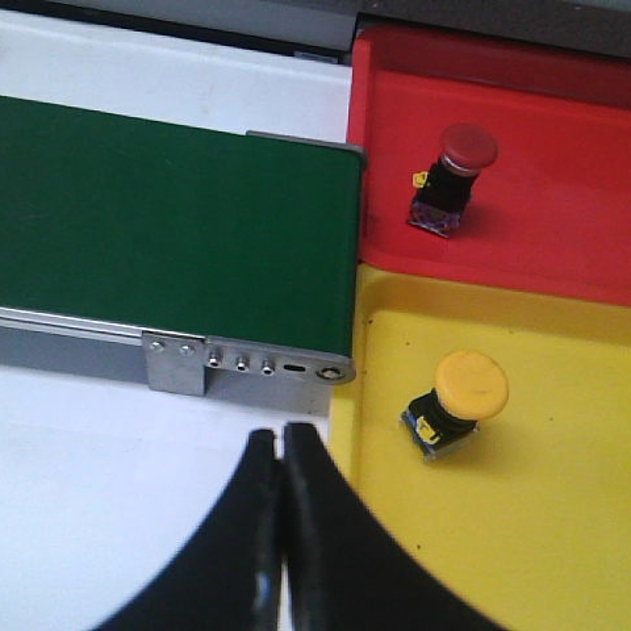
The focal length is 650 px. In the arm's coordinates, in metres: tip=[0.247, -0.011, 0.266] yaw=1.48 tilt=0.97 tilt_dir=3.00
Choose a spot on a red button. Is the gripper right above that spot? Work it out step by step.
Red button: at (469, 145)
Where the gripper would land: below the image
Offset right in the image: about 0.130 m
Offset up in the image: about 0.277 m
Image right, in the arm's axes = (cos(yaw), sin(yaw)) = (cos(1.48), sin(1.48)) = (0.091, 0.996)
Image up, in the arm's axes = (-sin(yaw), cos(yaw)) = (-0.996, 0.091)
Move = offset right * image right + offset up * image up = 0.130 * (0.091, 0.996) + 0.277 * (-0.996, 0.091) = (-0.264, 0.155) m
Target = tip + move = (0.247, -0.011) + (-0.264, 0.155) = (-0.017, 0.144) m
Length of the move = sqrt((-0.264)^2 + 0.155^2) = 0.306 m
Lined up (within 0.02 m)? 0.306 >= 0.02, so no
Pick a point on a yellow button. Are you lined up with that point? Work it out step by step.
Yellow button: at (472, 387)
Where the gripper would land: below the image
Offset right in the image: about 0.106 m
Offset up in the image: about 0.111 m
Image right, in the arm's axes = (cos(yaw), sin(yaw)) = (cos(1.48), sin(1.48)) = (0.091, 0.996)
Image up, in the arm's axes = (-sin(yaw), cos(yaw)) = (-0.996, 0.091)
Move = offset right * image right + offset up * image up = 0.106 * (0.091, 0.996) + 0.111 * (-0.996, 0.091) = (-0.101, 0.116) m
Target = tip + move = (0.247, -0.011) + (-0.101, 0.116) = (0.146, 0.105) m
Length of the move = sqrt((-0.101)^2 + 0.116^2) = 0.154 m
Lined up (within 0.02 m)? 0.154 >= 0.02, so no
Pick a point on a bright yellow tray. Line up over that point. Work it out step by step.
Bright yellow tray: at (560, 522)
Where the gripper would land: below the image
Offset right in the image: about 0.171 m
Offset up in the image: about 0.069 m
Image right, in the arm's axes = (cos(yaw), sin(yaw)) = (cos(1.48), sin(1.48)) = (0.091, 0.996)
Image up, in the arm's axes = (-sin(yaw), cos(yaw)) = (-0.996, 0.091)
Move = offset right * image right + offset up * image up = 0.171 * (0.091, 0.996) + 0.069 * (-0.996, 0.091) = (-0.053, 0.177) m
Target = tip + move = (0.247, -0.011) + (-0.053, 0.177) = (0.194, 0.166) m
Length of the move = sqrt((-0.053)^2 + 0.177^2) = 0.185 m
Already lined up (within 0.02 m)? 0.185 >= 0.02, so no
